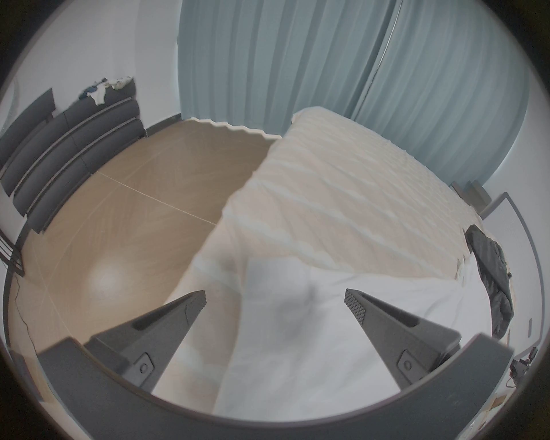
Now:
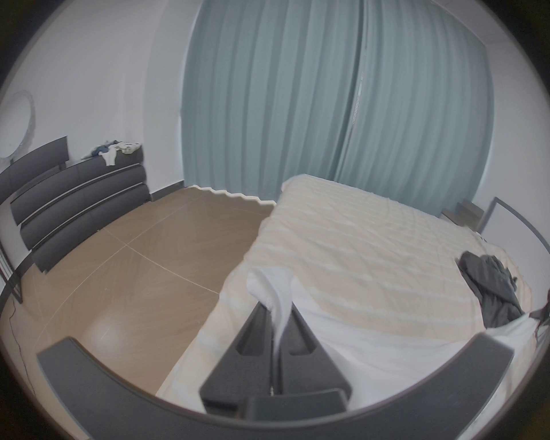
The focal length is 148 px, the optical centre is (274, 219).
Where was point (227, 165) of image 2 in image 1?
[230, 94]
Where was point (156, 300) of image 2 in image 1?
[153, 236]
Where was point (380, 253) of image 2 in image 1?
[401, 195]
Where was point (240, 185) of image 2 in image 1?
[243, 117]
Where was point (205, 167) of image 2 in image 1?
[205, 97]
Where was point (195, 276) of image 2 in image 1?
[194, 208]
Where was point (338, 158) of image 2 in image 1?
[357, 97]
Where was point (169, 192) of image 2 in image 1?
[165, 126]
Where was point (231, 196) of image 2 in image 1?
[232, 128]
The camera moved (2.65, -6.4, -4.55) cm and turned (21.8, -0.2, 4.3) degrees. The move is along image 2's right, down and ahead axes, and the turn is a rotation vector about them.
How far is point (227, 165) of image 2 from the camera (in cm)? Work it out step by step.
Match in image 1: (230, 94)
Lens distortion: too large to triangulate
Depth by eye ≈ 140.4 cm
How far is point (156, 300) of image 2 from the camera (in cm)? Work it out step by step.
Match in image 1: (153, 236)
Lens distortion: too large to triangulate
Depth by eye ≈ 51.4 cm
